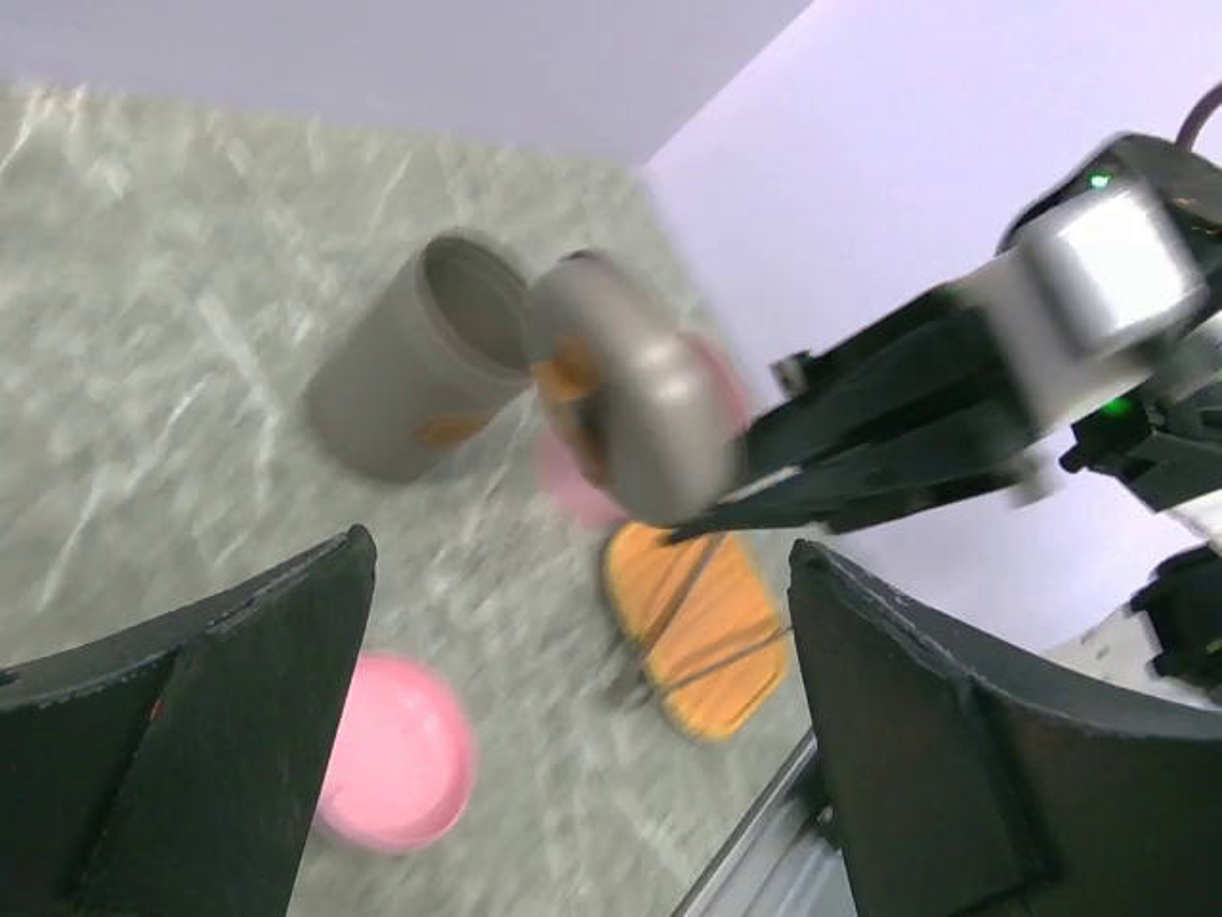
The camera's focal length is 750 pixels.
Query: The round grey lid located at [631, 392] — real length in millimeters? A rough figure will do. Use a full sentence.
Result: The maximum extent of the round grey lid located at [631, 392] is roughly 99 mm.
